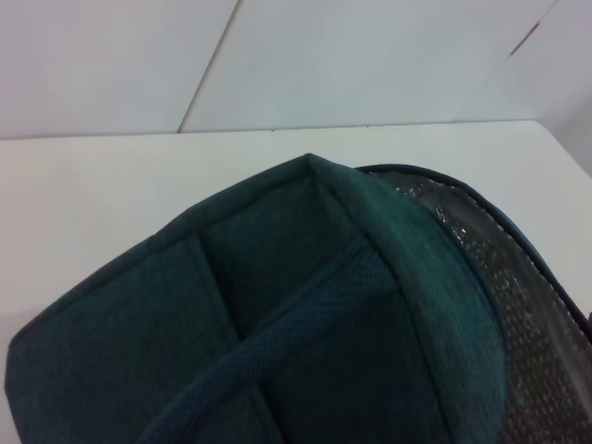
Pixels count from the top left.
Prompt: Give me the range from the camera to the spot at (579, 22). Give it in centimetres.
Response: Somewhere near 70.8 centimetres.

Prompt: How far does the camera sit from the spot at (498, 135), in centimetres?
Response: I'd say 80.7 centimetres.

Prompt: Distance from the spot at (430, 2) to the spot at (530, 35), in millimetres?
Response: roughly 201 millimetres

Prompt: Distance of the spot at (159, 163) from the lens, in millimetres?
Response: About 471 millimetres from the camera.

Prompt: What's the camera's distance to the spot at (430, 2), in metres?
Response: Its depth is about 0.528 metres.

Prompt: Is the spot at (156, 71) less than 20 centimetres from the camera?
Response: no

